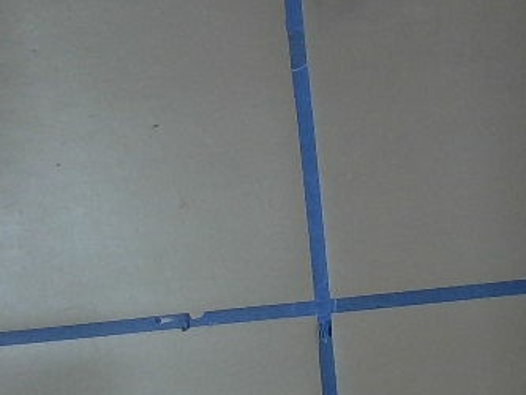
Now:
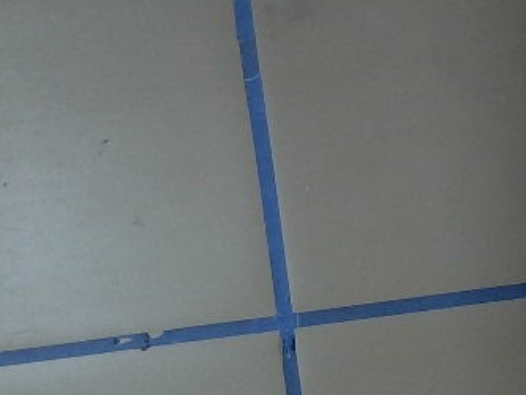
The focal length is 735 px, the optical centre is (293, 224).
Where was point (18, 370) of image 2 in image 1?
[61, 346]
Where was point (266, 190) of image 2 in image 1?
[308, 177]
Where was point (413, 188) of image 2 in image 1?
[451, 180]
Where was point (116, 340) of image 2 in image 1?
[157, 319]
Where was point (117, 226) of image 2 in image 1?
[163, 209]
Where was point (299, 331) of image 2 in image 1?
[335, 316]
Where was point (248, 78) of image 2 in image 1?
[295, 68]
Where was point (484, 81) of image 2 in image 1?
[523, 77]
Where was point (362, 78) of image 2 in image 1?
[405, 71]
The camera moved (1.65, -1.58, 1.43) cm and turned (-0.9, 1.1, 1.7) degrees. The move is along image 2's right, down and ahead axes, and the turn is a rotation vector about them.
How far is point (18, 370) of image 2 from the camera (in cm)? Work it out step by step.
In image 1: (61, 346)
Lens distortion: small
With the camera's turn undone = (61, 346) rotated by (0.9, -1.1, -1.7) degrees = (50, 342)
Shift in x = 50 − 18 = 32 px
Pixels from centre = 50 − 293 = -243 px
Depth = (focal length × move right − pixels from centre × move ahead) / shift = (735 × 1.65 − (-243) × 1.43) / 32 = (1212.75 − (-347.49)) / 32 = 1560.24 / 32 = 48.8 cm
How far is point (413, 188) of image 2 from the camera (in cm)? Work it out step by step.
In image 1: (451, 180)
Lens distortion: small
With the camera's turn undone = (451, 180) rotated by (0.9, -1.1, -1.7) degrees = (435, 164)
Shift in y = 164 − 188 = -24 px
Pixels from centre = 164 − 224 = -60 px
Depth = (focal length × move down − pixels from centre × move ahead) / shift = (735 × (-1.58) − (-60) × 1.43) / (-24) = (-1161.3 − (-85.8)) / (-24) = -1075.5 / (-24) = 44.8 cm
